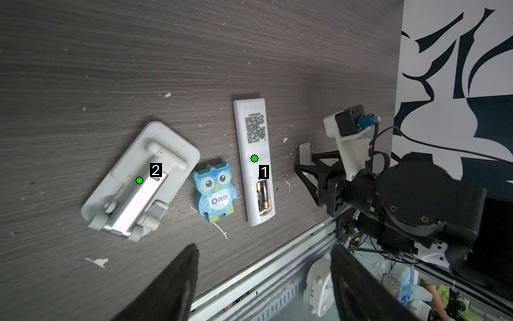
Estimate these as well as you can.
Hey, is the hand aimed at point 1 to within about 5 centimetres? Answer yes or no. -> yes
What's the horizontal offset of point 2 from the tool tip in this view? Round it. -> Laterally, point 2 lies away from the gripper tips by 12 centimetres left.
